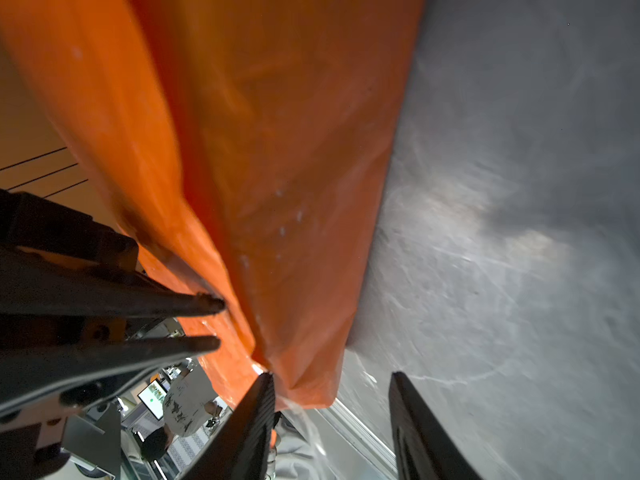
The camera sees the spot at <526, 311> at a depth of 10 cm.
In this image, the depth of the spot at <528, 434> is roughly 14 cm.
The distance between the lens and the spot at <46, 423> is 12 cm.
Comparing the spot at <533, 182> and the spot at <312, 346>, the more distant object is the spot at <312, 346>.
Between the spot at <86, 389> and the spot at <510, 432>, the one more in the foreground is the spot at <86, 389>.
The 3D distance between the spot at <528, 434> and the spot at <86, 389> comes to 21 cm.
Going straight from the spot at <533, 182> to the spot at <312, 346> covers 10 cm.
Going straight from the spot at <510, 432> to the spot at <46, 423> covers 22 cm.
